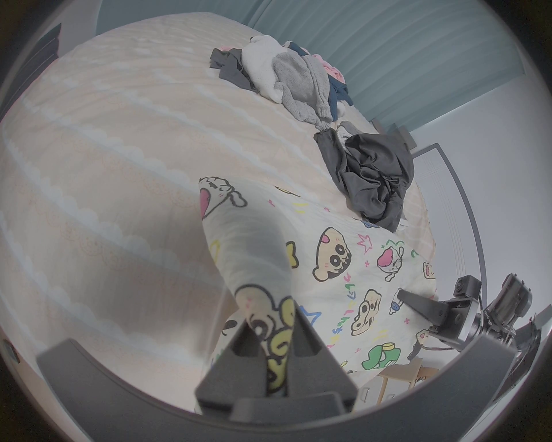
Say the depth of the spot at (178, 240). (Unit: mm)
Answer:
119 millimeters
Say the depth of the spot at (155, 114). (Unit: mm)
Answer:
127 millimeters
Say the depth of the spot at (178, 165). (Unit: mm)
Answer:
134 millimeters
Say the depth of the spot at (408, 228). (Unit: mm)
Answer:
558 millimeters
Say the depth of the spot at (374, 245). (Unit: mm)
Answer:
145 millimeters
